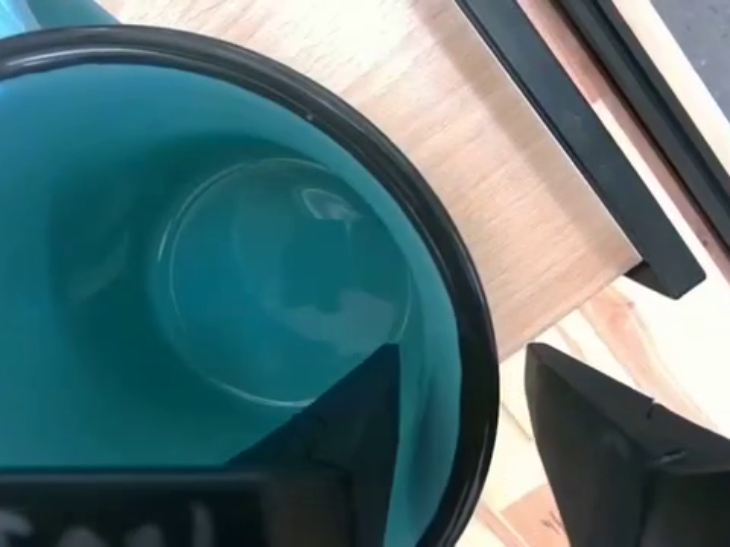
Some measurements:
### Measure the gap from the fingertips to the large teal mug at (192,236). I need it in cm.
10.9

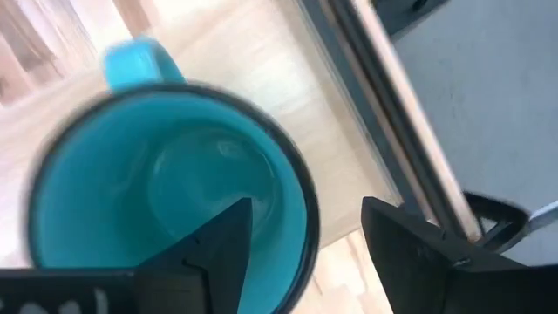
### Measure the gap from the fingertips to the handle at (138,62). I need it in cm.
9.2

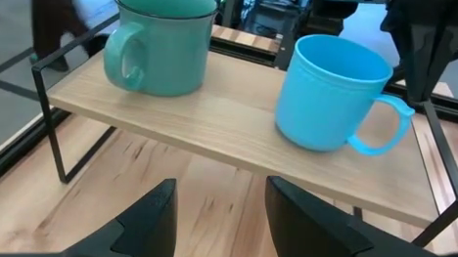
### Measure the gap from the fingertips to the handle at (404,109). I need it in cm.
23.2

